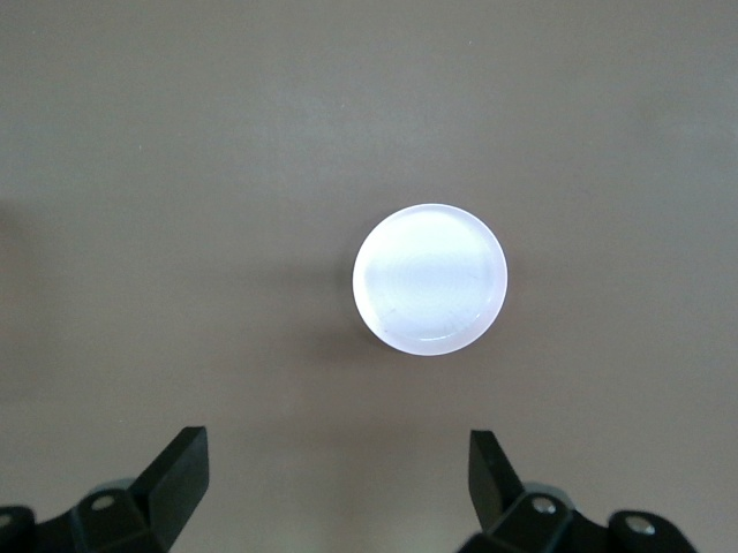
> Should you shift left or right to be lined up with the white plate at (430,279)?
Right
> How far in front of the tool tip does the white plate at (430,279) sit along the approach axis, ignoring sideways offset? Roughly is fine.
39 centimetres
